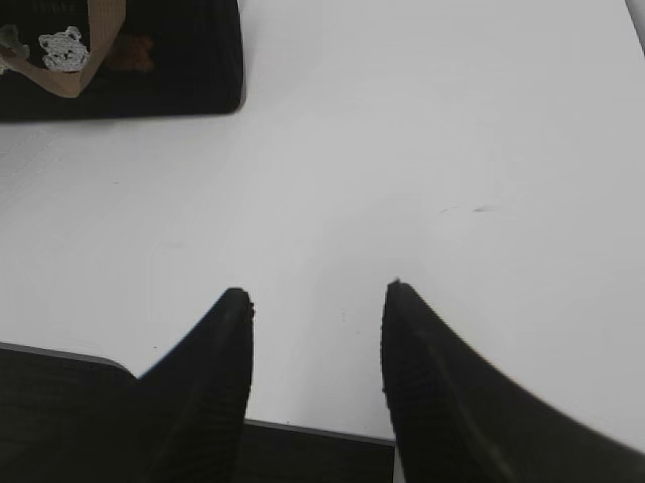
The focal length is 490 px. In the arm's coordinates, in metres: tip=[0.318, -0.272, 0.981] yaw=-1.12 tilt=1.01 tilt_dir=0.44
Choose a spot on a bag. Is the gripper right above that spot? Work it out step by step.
Bag: pixel (151, 60)
Going straight down, the gripper lands at: (309, 459)
Error right in the image ≈ -0.123 m
Error up in the image ≈ 0.280 m
Image right, in the arm's axes = (cos(yaw), sin(yaw)) = (cos(-1.12), sin(-1.12)) = (0.436, -0.900)
Image up, in the arm's axes = (-sin(yaw), cos(yaw)) = (0.900, 0.436)
Move = error right × image right + error up × image up = -0.123 × (0.436, -0.900) + 0.280 × (0.900, 0.436) = (0.198, 0.233) m
Target = tip + move = (0.318, -0.272) + (0.198, 0.233) = (0.516, -0.039) m
Distance to move = √(0.198² + 0.233²) = 0.306 m
Lined up (within 0.02 m)? 0.306 ≥ 0.02, so no
